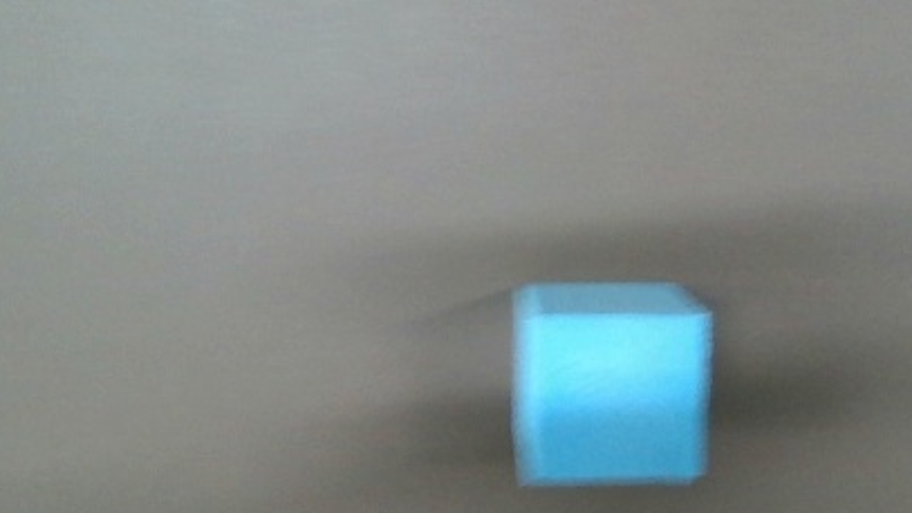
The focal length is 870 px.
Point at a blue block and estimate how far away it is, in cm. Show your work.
Pixel: (608, 357)
Edge pixels: (612, 285), (612, 482)
Size in pixels = 482 - 285 = 197 px
True size ~ 7.2 cm
Depth = focal length * true size / size in pixels = 870 * 7.2 / 197 = 31.8 cm
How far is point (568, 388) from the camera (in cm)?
29.9
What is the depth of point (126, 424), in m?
0.355
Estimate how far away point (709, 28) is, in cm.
33.7
